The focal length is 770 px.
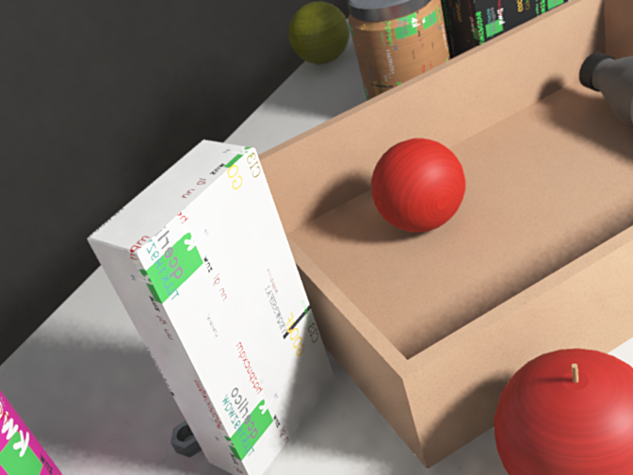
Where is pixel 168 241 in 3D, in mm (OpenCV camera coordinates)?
(-68, 2, 355)

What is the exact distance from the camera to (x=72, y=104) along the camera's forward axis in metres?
1.032

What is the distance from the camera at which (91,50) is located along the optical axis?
41.28 inches

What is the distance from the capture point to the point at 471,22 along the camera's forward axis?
26.62 inches

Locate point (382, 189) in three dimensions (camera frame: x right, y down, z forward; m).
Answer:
(0.047, -0.034, 0.552)

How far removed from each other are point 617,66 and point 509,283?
0.212 metres

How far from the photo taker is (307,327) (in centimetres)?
45.8

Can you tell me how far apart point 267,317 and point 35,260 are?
0.682 metres

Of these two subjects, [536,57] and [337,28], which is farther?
[337,28]

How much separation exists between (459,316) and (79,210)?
0.706 metres

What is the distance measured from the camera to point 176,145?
1.214m

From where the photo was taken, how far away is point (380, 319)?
522 millimetres

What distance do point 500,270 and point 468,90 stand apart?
0.185 m

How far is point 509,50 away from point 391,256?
214 millimetres

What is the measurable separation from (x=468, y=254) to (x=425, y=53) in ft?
0.689

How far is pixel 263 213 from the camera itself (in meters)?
0.405

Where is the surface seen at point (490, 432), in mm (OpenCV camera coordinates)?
(97, 109, 434)

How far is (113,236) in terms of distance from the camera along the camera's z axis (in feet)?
1.172

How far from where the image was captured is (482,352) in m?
0.401
